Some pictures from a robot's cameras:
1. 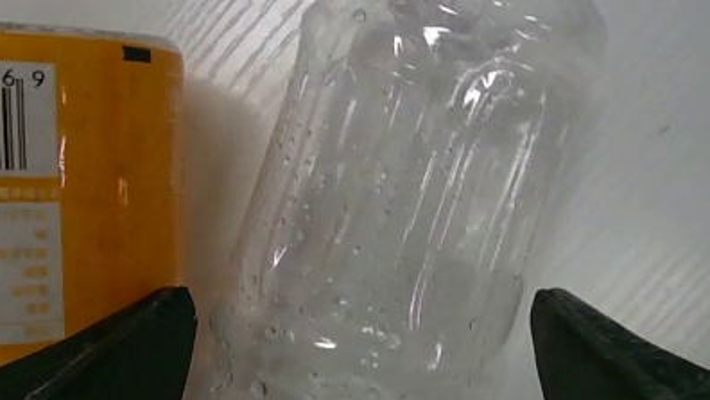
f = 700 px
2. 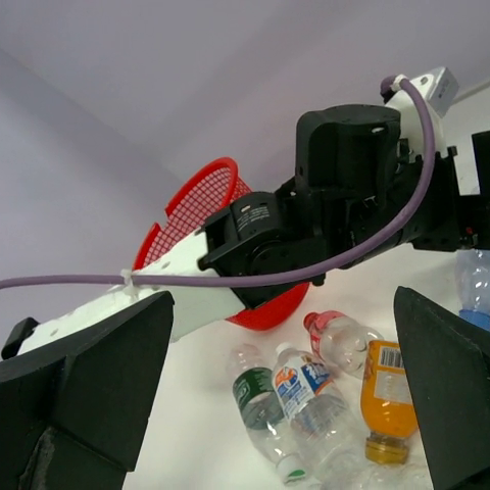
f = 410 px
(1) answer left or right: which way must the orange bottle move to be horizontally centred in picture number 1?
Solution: Right.
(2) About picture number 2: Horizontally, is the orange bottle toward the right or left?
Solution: Right.
